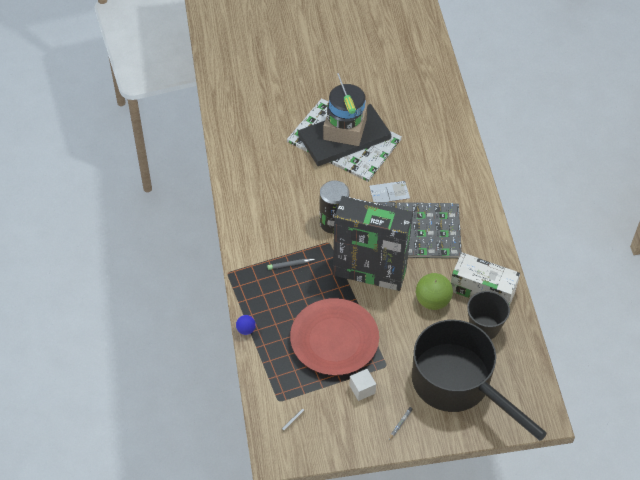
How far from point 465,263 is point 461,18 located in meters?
1.86

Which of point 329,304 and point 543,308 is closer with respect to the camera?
point 329,304

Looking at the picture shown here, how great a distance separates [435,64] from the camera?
3.12m

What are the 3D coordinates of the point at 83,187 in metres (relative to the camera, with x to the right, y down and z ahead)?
(-0.748, -0.166, 3.879)

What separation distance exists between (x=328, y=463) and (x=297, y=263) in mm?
489

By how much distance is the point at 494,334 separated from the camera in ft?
8.62

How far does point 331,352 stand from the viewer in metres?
2.62

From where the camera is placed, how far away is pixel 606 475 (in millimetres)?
3319

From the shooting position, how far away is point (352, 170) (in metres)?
2.91

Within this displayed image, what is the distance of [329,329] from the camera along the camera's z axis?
265.8 cm

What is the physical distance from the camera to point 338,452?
2493 millimetres

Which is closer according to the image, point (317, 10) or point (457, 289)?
point (457, 289)

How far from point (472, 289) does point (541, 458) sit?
0.87 m

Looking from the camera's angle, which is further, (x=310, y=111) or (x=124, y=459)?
(x=124, y=459)

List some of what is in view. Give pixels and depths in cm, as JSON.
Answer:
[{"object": "card", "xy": [389, 192], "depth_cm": 288.2}, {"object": "box", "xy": [483, 278], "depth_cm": 265.7}]

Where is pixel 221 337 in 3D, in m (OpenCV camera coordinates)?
(-0.286, 0.283, 3.562)

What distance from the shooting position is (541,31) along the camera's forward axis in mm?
4299

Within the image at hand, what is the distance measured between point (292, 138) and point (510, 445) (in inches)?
36.54
